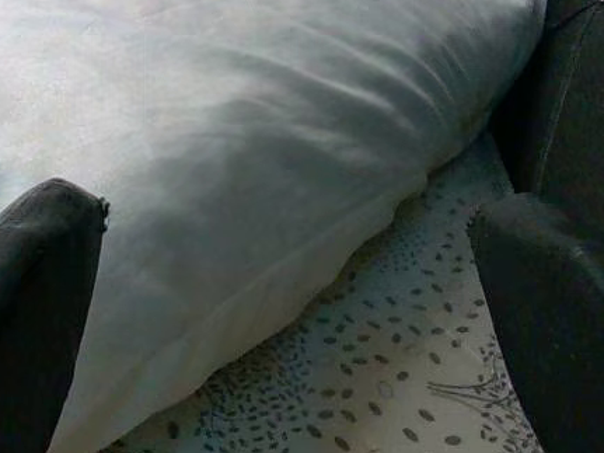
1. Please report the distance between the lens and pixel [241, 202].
It's about 217 millimetres away.
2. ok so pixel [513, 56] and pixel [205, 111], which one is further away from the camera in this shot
Pixel [513, 56] is further.
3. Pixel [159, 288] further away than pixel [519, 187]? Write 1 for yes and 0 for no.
0
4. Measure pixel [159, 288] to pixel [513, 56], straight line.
Straight line: 408 millimetres.
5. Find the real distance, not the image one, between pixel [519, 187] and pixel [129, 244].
About 413 millimetres, straight-line.
